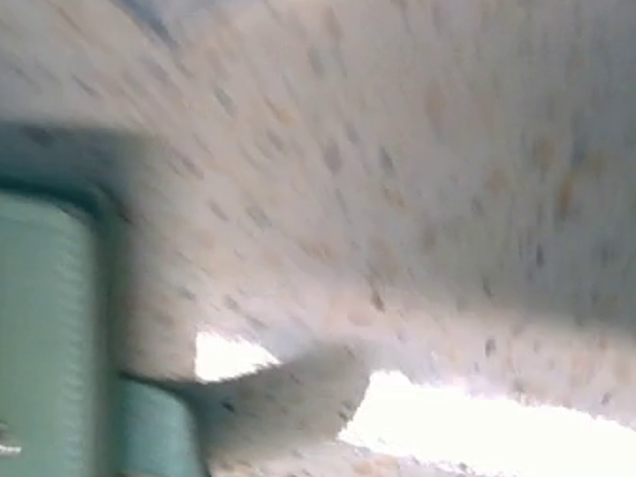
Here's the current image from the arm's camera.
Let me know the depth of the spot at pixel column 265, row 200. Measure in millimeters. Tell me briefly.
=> 141 mm or so.
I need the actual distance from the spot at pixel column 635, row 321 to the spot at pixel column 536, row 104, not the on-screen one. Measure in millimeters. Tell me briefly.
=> Somewhere around 40 mm.
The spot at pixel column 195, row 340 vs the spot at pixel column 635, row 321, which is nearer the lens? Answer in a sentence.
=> It's the spot at pixel column 635, row 321.
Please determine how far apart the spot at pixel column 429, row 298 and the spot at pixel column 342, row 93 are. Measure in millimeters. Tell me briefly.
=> 40 mm
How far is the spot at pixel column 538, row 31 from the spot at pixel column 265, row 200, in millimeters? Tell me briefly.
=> Around 57 mm, point to point.
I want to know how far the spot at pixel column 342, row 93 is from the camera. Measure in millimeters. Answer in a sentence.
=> It's roughly 131 mm from the lens.
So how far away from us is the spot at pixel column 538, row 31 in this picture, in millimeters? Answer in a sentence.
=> That's 118 mm.
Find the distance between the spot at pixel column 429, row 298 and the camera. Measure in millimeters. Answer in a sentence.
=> It's roughly 133 mm from the lens.
